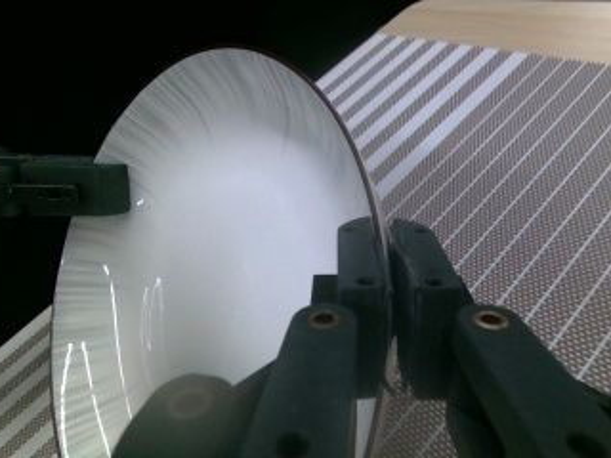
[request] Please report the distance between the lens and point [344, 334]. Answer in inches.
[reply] Its depth is about 2.5 inches.
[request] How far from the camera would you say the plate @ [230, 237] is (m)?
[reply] Somewhere near 0.187 metres.
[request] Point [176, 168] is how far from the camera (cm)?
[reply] Roughly 19.8 centimetres.
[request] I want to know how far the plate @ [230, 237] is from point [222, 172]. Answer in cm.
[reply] Approximately 2.9 centimetres.
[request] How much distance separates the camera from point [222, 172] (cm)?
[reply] 18.9 centimetres.
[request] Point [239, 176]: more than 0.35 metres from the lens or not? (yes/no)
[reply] no
